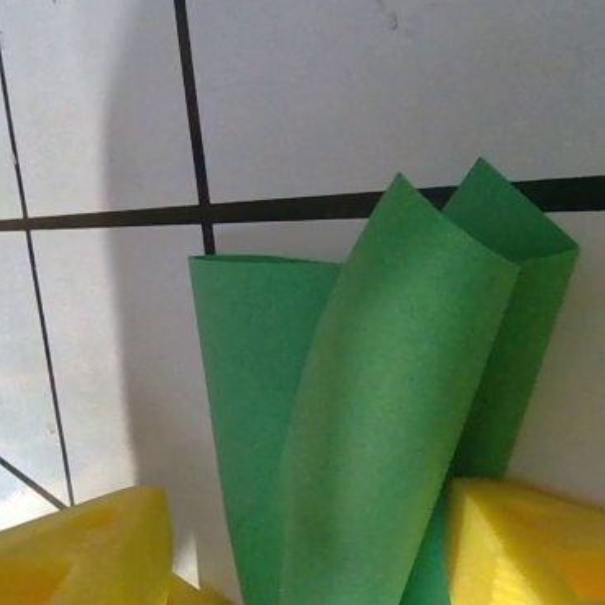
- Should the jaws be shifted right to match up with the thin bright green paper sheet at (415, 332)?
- Yes.
